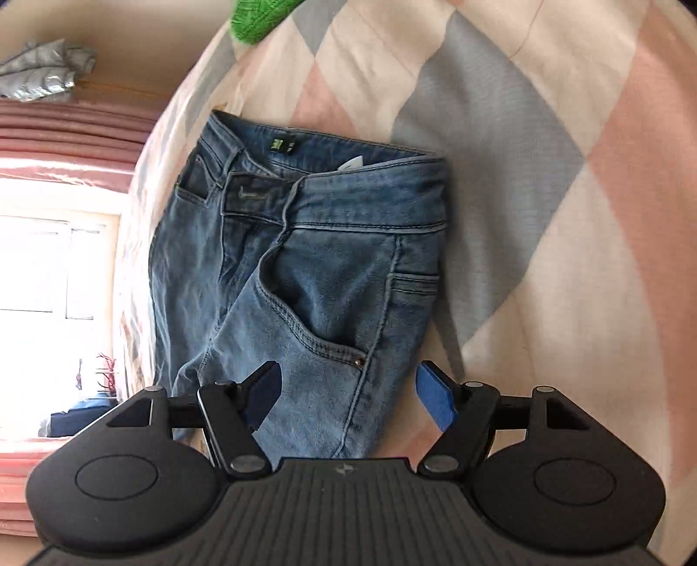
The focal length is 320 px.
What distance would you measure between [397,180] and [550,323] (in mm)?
97

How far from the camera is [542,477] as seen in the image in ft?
0.154

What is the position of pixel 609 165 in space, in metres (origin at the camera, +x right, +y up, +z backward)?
(0.107, 0.054, -0.091)

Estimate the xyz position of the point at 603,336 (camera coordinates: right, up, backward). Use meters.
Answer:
(0.100, -0.015, -0.097)

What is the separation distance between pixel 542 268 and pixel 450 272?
43mm

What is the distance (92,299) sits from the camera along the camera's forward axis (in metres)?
2.031

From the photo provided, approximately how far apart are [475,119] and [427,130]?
0.091 feet

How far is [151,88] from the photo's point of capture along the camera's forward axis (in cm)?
140.1

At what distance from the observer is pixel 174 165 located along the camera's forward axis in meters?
0.435

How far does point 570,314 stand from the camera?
0.105m

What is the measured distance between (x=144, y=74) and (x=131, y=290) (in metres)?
1.563

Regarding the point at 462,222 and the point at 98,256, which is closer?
the point at 462,222

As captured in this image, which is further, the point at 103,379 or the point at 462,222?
the point at 103,379

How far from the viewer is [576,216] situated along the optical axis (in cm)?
10.3

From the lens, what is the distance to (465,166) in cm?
13.5

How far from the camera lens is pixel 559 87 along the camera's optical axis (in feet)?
0.319

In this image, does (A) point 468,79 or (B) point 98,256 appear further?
(B) point 98,256
